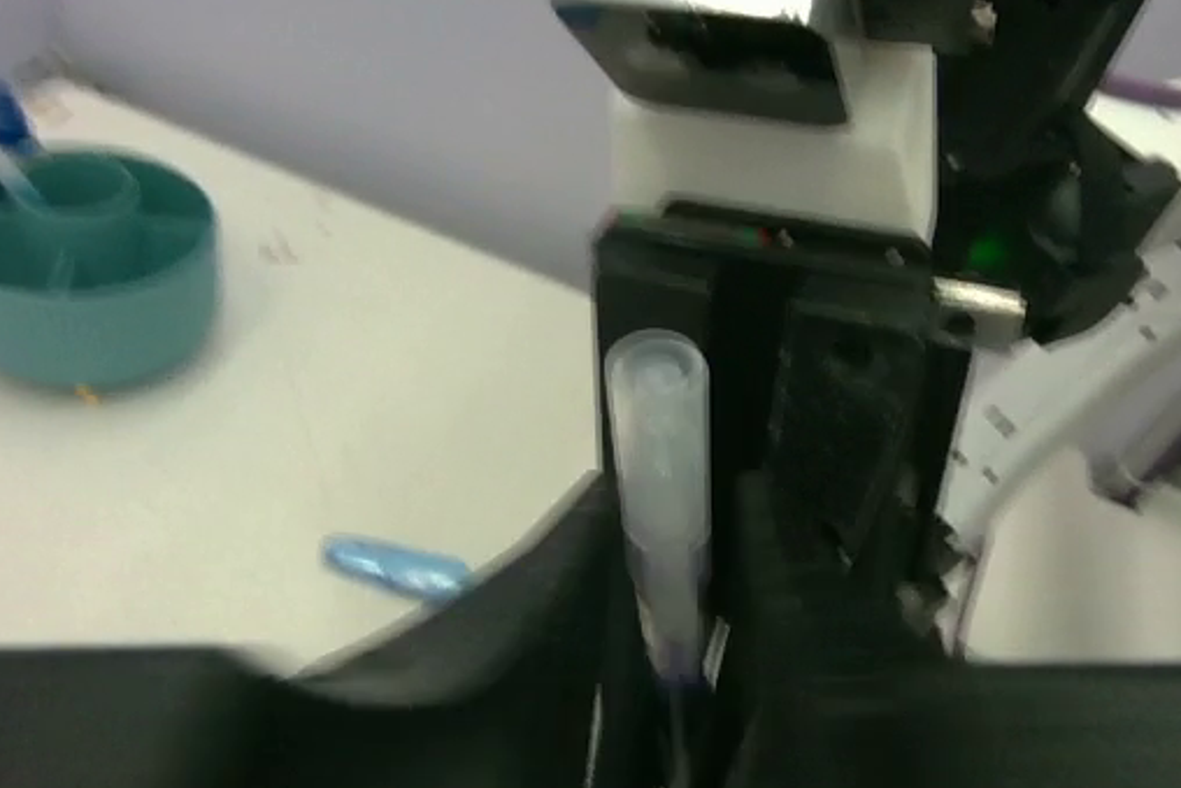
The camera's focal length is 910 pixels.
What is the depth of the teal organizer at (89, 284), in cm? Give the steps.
Actual size ≈ 14.3 cm
Edge pixels: (90, 152), (90, 387)
Size in pixels = 387 - 152 = 235 px
Depth = focal length × actual size / size in pixels = 910 × 14.3 / 235 = 55.4 cm
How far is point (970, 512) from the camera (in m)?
0.48
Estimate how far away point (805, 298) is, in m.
0.14
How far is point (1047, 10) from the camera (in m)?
0.19
